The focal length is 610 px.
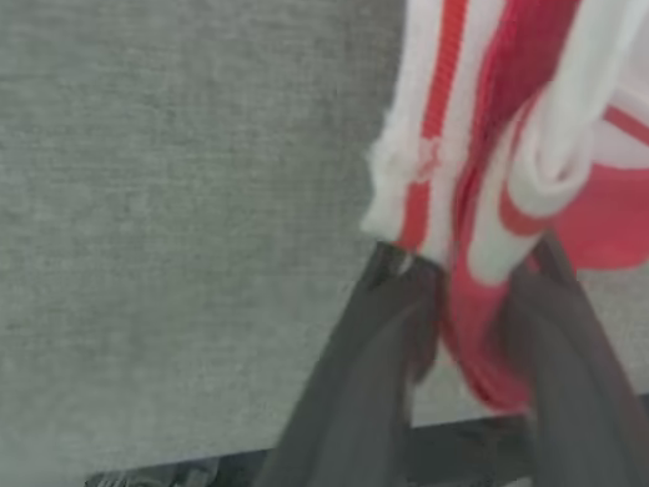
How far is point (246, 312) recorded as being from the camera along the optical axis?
13.8 cm

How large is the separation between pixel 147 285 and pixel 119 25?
49 mm

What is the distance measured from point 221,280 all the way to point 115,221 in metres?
0.022

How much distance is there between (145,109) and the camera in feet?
0.402

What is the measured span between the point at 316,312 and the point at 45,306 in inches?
1.92

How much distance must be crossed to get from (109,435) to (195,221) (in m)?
0.049

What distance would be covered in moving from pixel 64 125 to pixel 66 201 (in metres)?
0.014

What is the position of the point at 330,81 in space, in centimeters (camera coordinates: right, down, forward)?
(0.1, -3.3, 12.5)

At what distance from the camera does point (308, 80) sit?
0.409 feet

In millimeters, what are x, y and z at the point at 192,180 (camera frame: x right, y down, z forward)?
(-24, -13, 127)

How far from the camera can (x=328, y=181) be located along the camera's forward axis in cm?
13.1

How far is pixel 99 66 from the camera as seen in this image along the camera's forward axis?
12.0cm

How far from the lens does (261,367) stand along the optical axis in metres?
0.143

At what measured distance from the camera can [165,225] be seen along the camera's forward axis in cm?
12.9

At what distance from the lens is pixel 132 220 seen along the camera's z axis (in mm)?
128

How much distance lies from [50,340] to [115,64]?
0.052 metres

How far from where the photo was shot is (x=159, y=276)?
0.434 ft

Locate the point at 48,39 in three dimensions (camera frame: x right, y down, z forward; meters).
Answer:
(-0.047, -0.036, 0.117)
